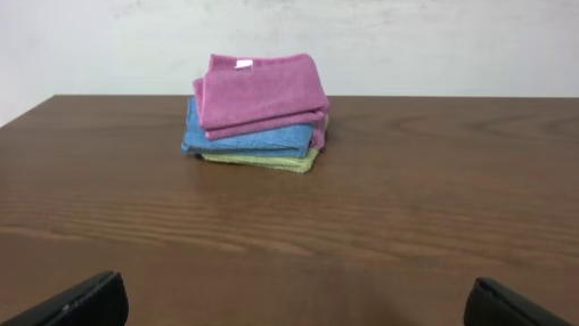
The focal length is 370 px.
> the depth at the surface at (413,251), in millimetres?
Its depth is about 320 millimetres.
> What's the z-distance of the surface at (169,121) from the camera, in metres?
Roughly 0.576 metres.
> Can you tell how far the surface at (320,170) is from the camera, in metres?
Somewhere near 0.436 metres.
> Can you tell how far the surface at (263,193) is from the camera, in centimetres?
That's 40.6 centimetres.
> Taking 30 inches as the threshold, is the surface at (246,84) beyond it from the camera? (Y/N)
N.
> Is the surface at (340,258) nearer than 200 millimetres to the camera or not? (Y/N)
N.
